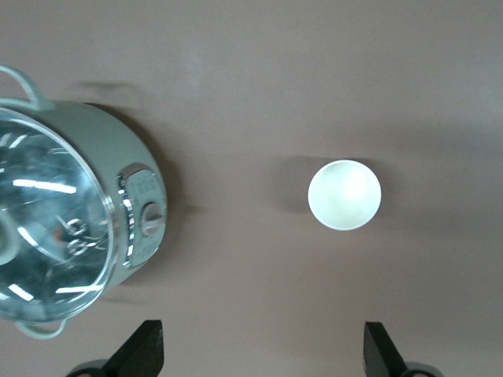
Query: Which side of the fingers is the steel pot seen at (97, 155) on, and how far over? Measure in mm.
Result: 182 millimetres to the left
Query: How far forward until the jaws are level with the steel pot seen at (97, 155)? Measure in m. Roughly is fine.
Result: 0.19 metres
